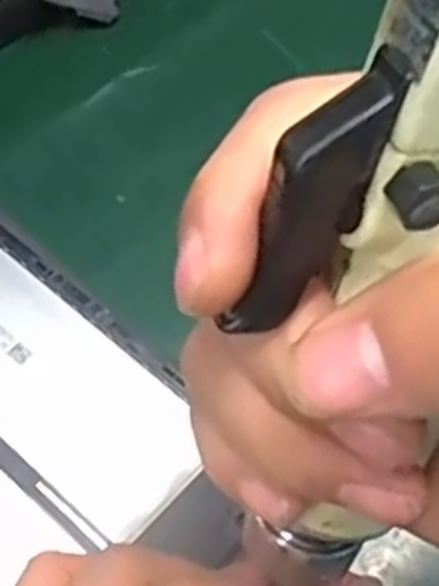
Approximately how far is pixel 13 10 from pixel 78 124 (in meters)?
0.06

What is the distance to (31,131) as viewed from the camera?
0.41 meters

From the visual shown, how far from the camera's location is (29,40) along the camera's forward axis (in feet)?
1.42

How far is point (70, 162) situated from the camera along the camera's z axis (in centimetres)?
40.3

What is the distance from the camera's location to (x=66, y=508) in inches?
11.84

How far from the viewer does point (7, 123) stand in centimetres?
40.9

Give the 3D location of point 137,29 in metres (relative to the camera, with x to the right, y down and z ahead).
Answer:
(-0.037, -0.117, 0.438)

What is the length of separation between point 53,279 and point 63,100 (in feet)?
0.35

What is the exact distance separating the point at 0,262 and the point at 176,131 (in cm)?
10.4

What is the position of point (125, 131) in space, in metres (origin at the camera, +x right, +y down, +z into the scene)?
(-0.040, -0.068, 0.413)

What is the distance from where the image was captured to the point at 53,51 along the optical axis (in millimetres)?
431

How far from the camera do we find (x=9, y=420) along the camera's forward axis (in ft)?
1.04

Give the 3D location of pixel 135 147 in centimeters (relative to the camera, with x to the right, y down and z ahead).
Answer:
(-3.5, -6.1, 41.0)

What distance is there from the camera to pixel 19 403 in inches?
12.63

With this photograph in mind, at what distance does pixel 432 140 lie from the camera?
0.478 feet
